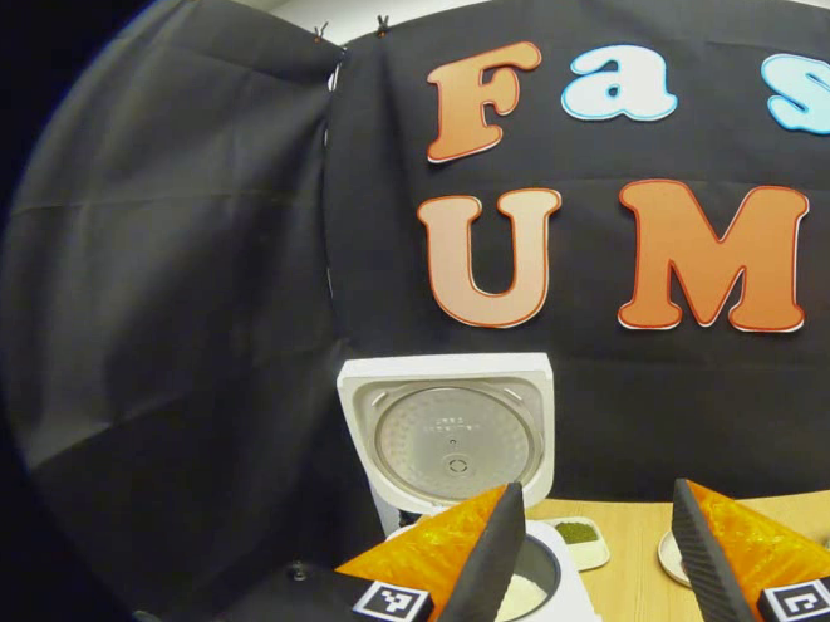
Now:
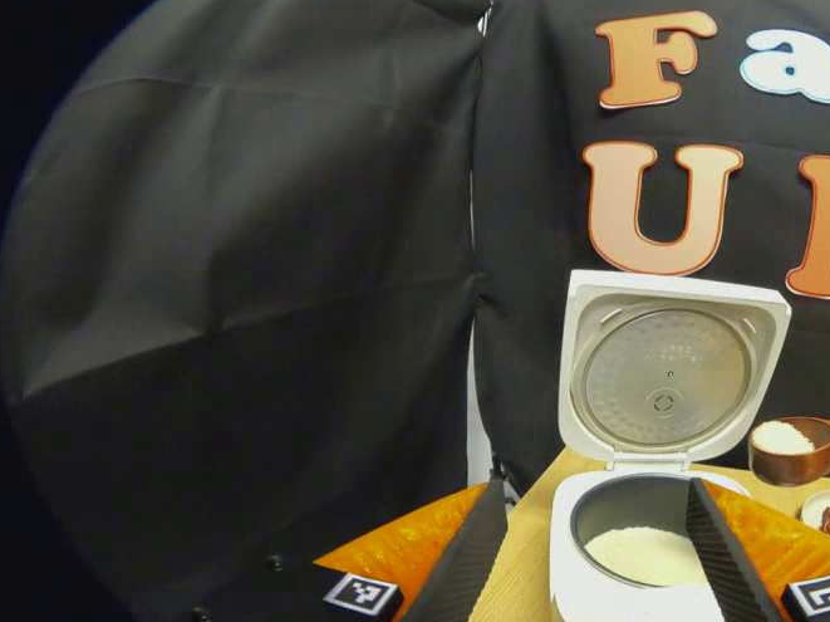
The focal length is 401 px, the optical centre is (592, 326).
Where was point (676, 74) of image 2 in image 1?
[497, 116]
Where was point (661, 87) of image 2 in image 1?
[483, 132]
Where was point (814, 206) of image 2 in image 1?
[638, 236]
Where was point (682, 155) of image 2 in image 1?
[503, 202]
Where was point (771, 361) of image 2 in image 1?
[548, 421]
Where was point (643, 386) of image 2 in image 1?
[433, 453]
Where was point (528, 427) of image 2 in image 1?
hidden
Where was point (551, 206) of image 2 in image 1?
[401, 265]
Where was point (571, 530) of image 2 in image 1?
hidden
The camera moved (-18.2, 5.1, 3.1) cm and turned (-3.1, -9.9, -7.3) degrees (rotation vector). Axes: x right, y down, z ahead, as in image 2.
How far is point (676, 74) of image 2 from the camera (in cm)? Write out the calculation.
Same point in image 1: (497, 116)
Lens distortion: too large to triangulate
Depth ≈ 66.9 cm
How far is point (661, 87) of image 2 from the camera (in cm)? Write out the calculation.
Same point in image 1: (483, 132)
Lens distortion: too large to triangulate
Depth ≈ 68.7 cm
